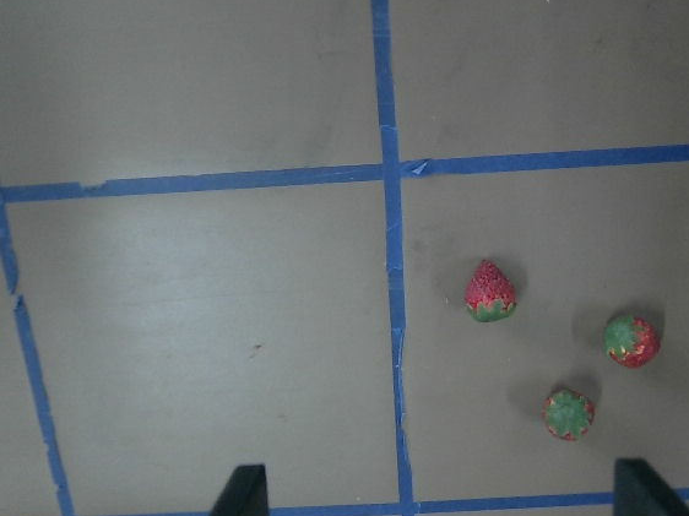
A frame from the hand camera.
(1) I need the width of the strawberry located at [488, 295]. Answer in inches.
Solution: It's about 1.2 inches across.
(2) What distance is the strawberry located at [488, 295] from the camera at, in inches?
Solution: 13.2 inches.
